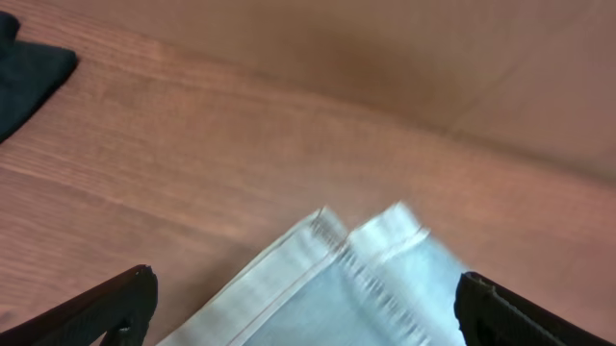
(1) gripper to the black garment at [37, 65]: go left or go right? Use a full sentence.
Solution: To line up with the black garment at [37, 65], the gripper must shift left.
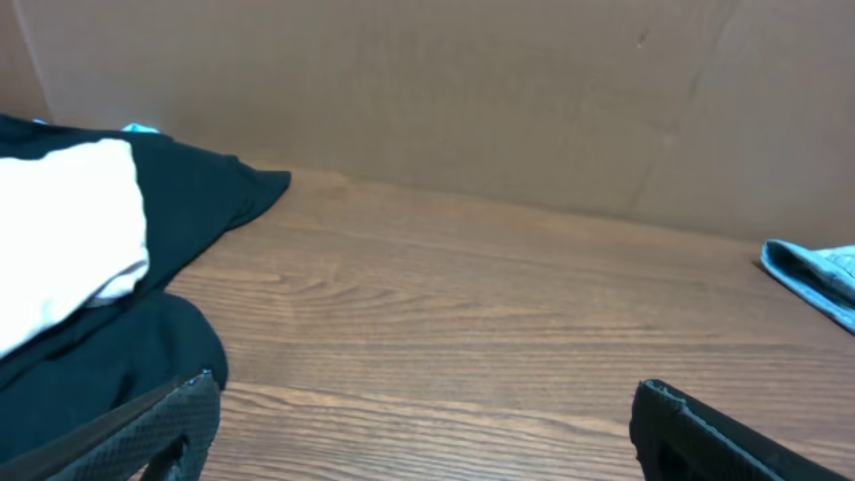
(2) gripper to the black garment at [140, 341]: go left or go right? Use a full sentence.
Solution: To line up with the black garment at [140, 341], the gripper must shift left.
